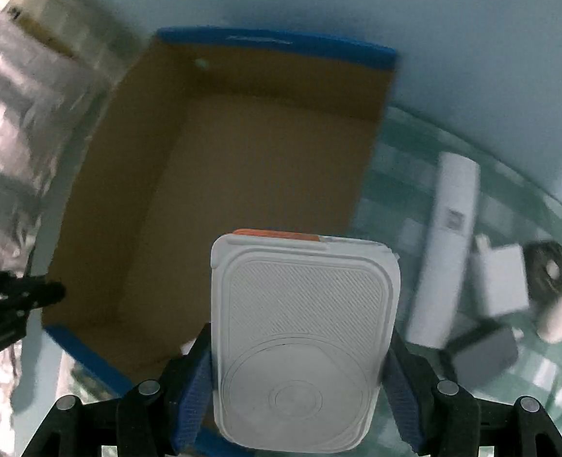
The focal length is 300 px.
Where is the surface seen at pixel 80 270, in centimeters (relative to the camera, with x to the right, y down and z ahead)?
(-19.7, 3.6, 24.4)

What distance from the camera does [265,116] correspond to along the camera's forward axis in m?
0.307

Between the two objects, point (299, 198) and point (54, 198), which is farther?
point (54, 198)

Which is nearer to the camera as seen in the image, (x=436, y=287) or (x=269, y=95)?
(x=436, y=287)

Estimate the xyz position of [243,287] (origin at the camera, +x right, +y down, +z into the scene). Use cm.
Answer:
(-1.2, 1.9, 9.4)

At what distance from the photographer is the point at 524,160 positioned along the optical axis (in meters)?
0.226

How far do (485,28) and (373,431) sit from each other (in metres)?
0.356

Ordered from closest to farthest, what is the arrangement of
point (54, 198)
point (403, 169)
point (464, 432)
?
point (464, 432) → point (403, 169) → point (54, 198)

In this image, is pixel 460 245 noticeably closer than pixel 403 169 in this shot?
Yes

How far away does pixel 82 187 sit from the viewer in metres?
0.226

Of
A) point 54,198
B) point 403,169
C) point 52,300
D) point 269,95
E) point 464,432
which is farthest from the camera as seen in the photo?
point 54,198

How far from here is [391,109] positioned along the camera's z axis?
28.3 cm

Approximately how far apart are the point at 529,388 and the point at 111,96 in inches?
19.83

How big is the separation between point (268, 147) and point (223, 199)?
0.230 feet

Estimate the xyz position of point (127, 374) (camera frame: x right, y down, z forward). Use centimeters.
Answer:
(-13.0, 11.8, 20.4)

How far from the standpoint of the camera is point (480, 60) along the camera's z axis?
0.164 m

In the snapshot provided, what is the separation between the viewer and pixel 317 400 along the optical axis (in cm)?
9.4

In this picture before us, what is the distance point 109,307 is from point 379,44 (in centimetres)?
38.0

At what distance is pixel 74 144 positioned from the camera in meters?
0.455

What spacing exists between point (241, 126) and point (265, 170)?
6.2 cm

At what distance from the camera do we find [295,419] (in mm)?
95

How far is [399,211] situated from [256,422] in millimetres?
226

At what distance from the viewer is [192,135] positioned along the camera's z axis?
0.324m
